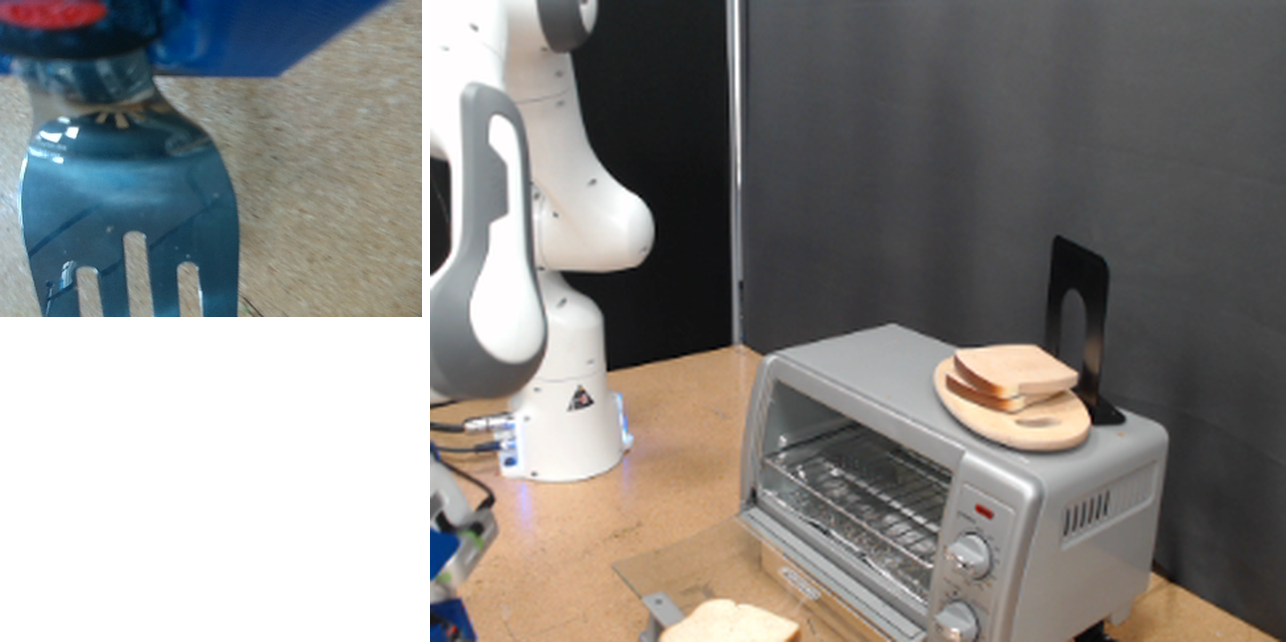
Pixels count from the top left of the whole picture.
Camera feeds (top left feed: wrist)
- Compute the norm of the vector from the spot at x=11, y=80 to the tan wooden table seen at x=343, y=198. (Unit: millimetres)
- 148 mm
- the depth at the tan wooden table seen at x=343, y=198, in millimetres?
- 176 mm
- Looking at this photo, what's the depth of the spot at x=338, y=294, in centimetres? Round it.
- 19 cm
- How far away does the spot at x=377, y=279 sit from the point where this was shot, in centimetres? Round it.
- 19 cm
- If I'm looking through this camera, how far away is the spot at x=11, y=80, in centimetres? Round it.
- 17 cm
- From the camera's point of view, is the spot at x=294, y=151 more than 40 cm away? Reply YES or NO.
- NO
